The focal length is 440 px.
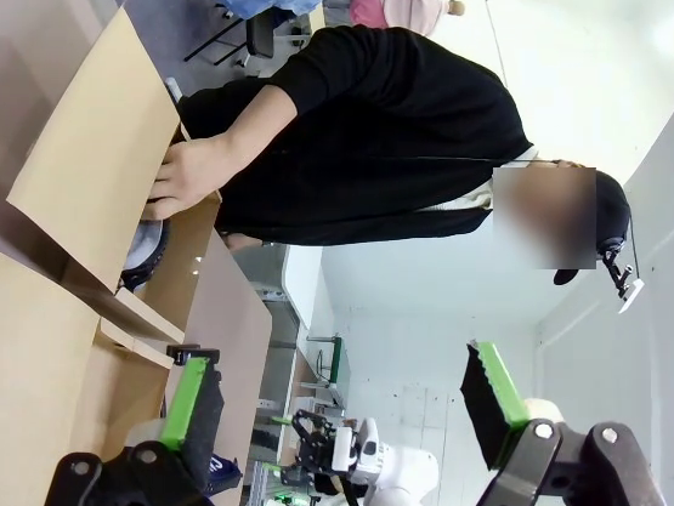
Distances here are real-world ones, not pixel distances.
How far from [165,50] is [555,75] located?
2753mm

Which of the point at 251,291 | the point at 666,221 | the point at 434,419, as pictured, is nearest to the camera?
the point at 251,291

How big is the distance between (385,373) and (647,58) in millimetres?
3574

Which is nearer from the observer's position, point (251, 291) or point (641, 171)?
point (251, 291)

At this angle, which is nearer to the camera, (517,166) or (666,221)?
(517,166)

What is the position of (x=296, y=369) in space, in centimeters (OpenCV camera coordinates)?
(-19.6, 57.6, 212.0)

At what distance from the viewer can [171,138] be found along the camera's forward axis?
1.667 feet

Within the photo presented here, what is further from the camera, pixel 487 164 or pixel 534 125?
pixel 534 125

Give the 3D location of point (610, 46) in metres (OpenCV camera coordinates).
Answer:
(2.219, -1.648, 2.791)

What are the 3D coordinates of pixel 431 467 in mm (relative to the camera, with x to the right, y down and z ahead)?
(188, 420, 780)

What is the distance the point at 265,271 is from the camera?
1605mm

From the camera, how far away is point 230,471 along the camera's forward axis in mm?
826

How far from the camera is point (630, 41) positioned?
274.0cm

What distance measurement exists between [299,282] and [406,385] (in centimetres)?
254.6

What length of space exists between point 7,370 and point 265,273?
4.378 ft

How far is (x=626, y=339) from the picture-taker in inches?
95.67

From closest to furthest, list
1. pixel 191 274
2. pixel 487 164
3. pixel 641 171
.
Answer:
pixel 191 274, pixel 487 164, pixel 641 171

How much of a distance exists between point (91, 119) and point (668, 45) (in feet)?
12.829

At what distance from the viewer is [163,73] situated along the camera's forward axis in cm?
175.2

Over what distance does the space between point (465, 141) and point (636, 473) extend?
27.28 inches

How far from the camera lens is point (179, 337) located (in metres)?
0.552

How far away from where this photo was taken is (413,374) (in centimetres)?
386.6

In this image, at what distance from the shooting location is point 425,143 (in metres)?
0.714
